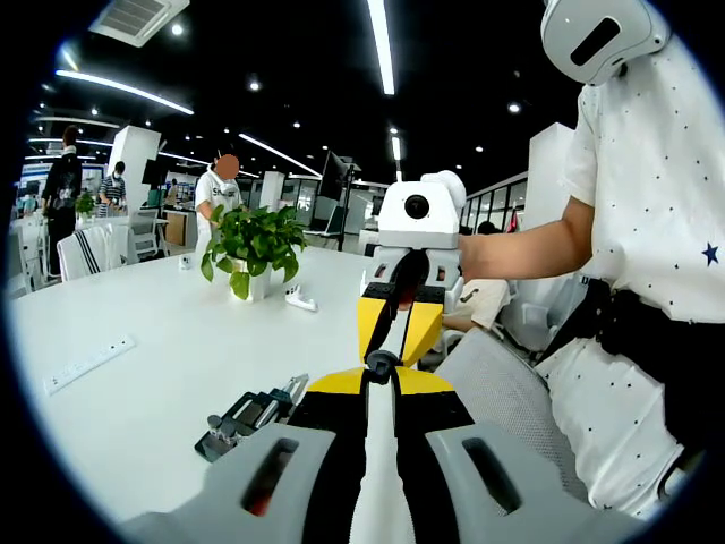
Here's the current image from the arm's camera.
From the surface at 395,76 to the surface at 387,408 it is 107.6 inches.
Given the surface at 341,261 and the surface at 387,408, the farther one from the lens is the surface at 341,261.
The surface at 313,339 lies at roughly 21.4 inches from the camera.
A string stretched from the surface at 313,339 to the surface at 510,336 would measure 77.8 inches.
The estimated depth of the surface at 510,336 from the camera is 73.5 inches.
